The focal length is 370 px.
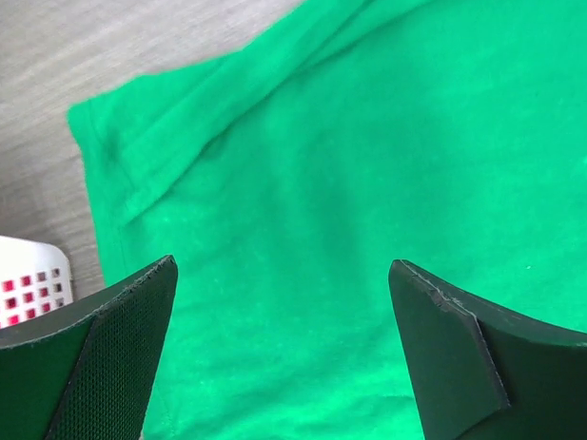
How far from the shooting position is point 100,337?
88 millimetres

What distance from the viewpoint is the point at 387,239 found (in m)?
0.214

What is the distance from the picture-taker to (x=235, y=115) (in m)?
0.232

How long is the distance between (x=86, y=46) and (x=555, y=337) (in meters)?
0.313

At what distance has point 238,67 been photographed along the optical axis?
0.229 metres

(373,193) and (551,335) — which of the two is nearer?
(551,335)

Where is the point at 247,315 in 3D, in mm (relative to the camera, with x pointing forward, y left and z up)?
(241, 30, -61)

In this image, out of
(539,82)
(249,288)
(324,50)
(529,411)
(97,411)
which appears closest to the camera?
(529,411)

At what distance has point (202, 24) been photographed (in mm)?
239

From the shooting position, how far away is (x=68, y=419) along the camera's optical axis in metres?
0.076

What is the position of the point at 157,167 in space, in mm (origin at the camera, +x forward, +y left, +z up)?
(249, 91, 35)

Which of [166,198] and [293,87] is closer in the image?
[293,87]

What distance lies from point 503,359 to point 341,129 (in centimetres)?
16.6

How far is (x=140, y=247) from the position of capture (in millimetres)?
260

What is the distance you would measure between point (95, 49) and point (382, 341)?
275 millimetres

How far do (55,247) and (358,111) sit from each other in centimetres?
23.2

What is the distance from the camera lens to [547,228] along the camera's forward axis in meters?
0.191

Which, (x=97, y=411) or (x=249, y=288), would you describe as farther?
(x=249, y=288)

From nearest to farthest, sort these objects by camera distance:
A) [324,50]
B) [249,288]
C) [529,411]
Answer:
1. [529,411]
2. [324,50]
3. [249,288]

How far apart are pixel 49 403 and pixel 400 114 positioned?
197 millimetres

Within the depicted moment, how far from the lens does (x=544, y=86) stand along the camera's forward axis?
0.615ft

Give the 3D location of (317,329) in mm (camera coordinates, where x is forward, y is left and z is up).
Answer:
(229, -15, -67)

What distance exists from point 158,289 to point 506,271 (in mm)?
175
